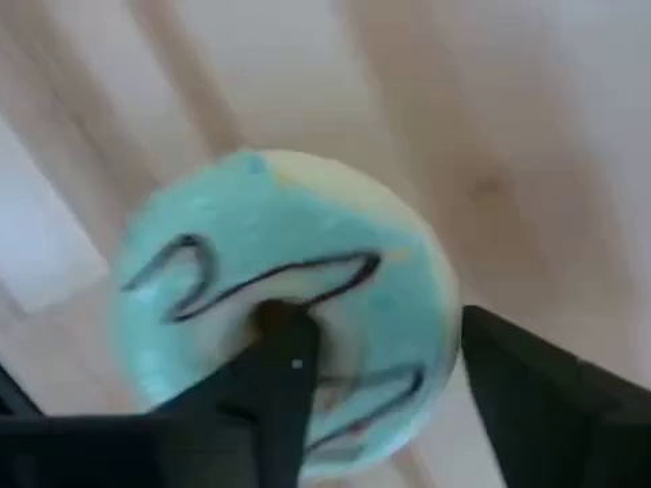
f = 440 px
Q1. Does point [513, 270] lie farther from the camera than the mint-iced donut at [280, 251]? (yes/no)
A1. Yes.

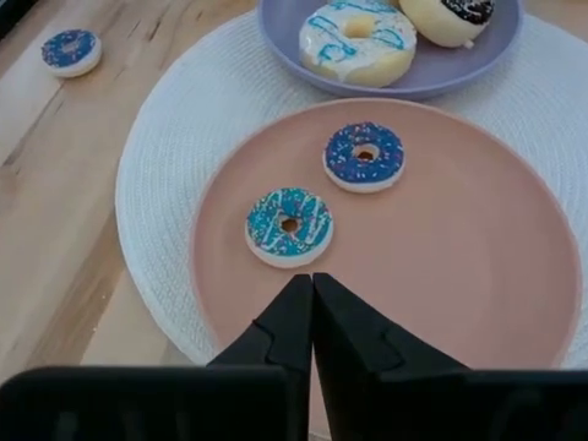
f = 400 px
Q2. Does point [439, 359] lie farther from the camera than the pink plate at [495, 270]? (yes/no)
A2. No.

